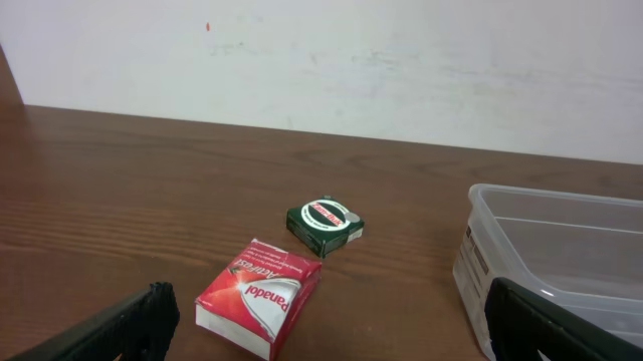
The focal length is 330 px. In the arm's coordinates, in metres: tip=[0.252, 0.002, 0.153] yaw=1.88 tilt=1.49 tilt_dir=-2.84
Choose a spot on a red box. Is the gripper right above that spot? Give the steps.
Red box: pixel (251, 302)
Going straight down, the gripper lands: below the image
Offset right in the image ≈ -0.040 m
Offset up in the image ≈ 0.099 m
Image right, in the arm's axes = (cos(yaw), sin(yaw)) = (cos(1.88), sin(1.88)) = (-0.304, 0.953)
Image up, in the arm's axes = (-sin(yaw), cos(yaw)) = (-0.953, -0.304)
Move = offset right × image right + offset up × image up = -0.040 × (-0.304, 0.953) + 0.099 × (-0.953, -0.304) = (-0.082, -0.068) m
Target = tip + move = (0.252, 0.002) + (-0.082, -0.068) = (0.170, -0.066) m
Distance to move = √((-0.082)² + (-0.068)²) = 0.107 m
Lined up (within 0.02 m)? 0.107 ≥ 0.02, so no
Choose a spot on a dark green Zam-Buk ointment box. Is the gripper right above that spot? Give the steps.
Dark green Zam-Buk ointment box: pixel (325, 225)
Going straight down, the gripper lands: below the image
Offset right in the image ≈ 0.017 m
Offset up in the image ≈ 0.210 m
Image right, in the arm's axes = (cos(yaw), sin(yaw)) = (cos(1.88), sin(1.88)) = (-0.304, 0.953)
Image up, in the arm's axes = (-sin(yaw), cos(yaw)) = (-0.953, -0.304)
Move = offset right × image right + offset up × image up = 0.017 × (-0.304, 0.953) + 0.210 × (-0.953, -0.304) = (-0.205, -0.048) m
Target = tip + move = (0.252, 0.002) + (-0.205, -0.048) = (0.047, -0.046) m
Distance to move = √((-0.205)² + (-0.048)²) = 0.211 m
Lined up (within 0.02 m)? 0.211 ≥ 0.02, so no
